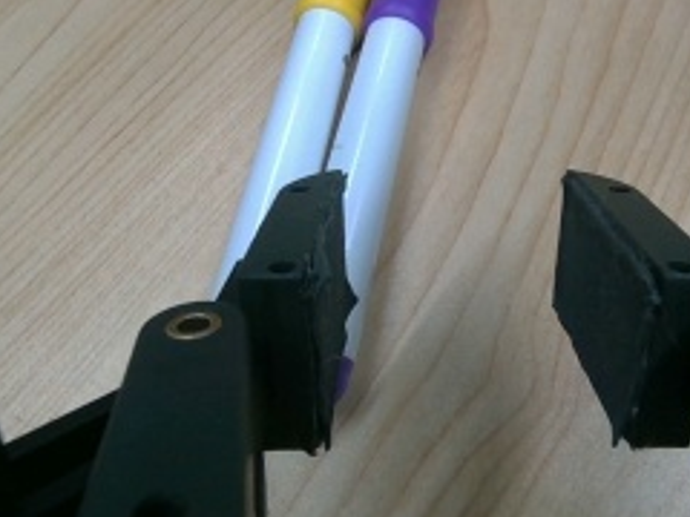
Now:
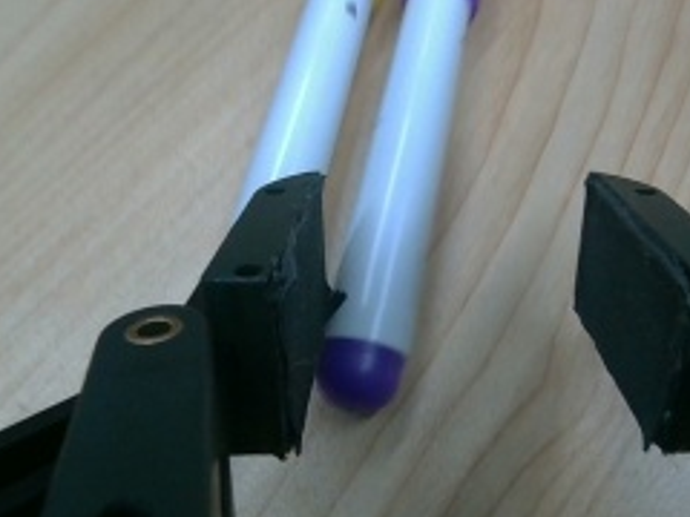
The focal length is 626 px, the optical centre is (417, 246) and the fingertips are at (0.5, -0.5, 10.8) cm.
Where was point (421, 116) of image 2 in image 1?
[373, 141]
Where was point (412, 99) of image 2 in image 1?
[366, 126]
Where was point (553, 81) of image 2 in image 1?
[498, 103]
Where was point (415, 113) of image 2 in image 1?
[368, 139]
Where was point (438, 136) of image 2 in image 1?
[390, 158]
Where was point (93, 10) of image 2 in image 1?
[76, 51]
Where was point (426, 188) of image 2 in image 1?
[380, 205]
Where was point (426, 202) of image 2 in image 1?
[380, 218]
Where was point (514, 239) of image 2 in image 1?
[460, 250]
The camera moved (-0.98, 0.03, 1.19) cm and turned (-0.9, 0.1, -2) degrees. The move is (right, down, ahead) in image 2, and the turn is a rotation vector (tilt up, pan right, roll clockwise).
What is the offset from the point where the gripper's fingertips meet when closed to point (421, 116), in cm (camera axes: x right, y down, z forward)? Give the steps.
In image 1: (373, 141)
Lens distortion: small
Corrected for the turn = (373, 141) rotated by (0.9, -0.1, 2) degrees = (376, 129)
Disparity in x = 376 − 421 = -45 px
Pixels from centre = 376 − 417 = -41 px
Depth = (focal length × move right − pixels from centre × move ahead) / disparity = (626 × (-0.98) − (-41) × 1.19) / (-45) = (-613.48 − (-48.79)) / (-45) = -564.69 / (-45) = 12.5 cm
Right of the camera = (x − centre x) × depth / focal length = (421 − 417) × 12.5 / 626 = 0.1 cm
Down from the camera = (y − centre y) × depth / focal length = (116 − 246) × 12.5 / 626 = -2.6 cm
From the fingertips = (right, down, depth) − fingertips = (0.1, -2.6, 12.5) − (0.5, -0.5, 10.8) = (-0.4, -2.1, 1.7) cm
Between the fingers? no
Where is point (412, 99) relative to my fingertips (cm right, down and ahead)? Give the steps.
In image 1: (366, 126)
Lens distortion: small
Corrected for the turn = (366, 126) rotated by (0.9, -0.1, 2) degrees = (369, 114)
Disparity in x = 369 − 412 = -43 px
Pixels from centre = 369 − 417 = -48 px
Depth = (focal length × move right − pixels from centre × move ahead) / disparity = (626 × (-0.98) − (-48) × 1.19) / (-43) = (-613.48 − (-57.12)) / (-43) = -556.36 / (-43) = 12.9 cm
Right of the camera = (x − centre x) × depth / focal length = (412 − 417) × 12.9 / 626 = -0.1 cm
Down from the camera = (y − centre y) × depth / focal length = (99 − 246) × 12.9 / 626 = -3.0 cm
From the fingertips = (right, down, depth) − fingertips = (-0.1, -3.0, 12.9) − (0.5, -0.5, 10.8) = (-0.6, -2.5, 2.1) cm
Between the fingers? no
